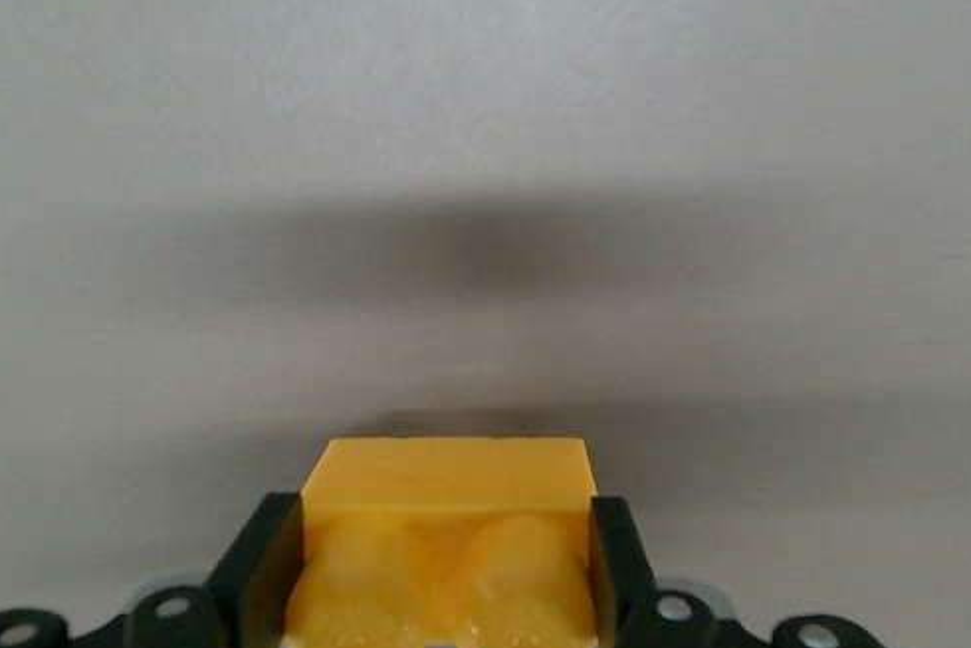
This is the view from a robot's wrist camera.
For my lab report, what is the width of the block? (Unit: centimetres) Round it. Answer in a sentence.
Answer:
Measured across, the block comes to 5 centimetres.
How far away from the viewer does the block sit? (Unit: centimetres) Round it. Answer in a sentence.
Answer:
The block has a depth from the camera of 15 centimetres.
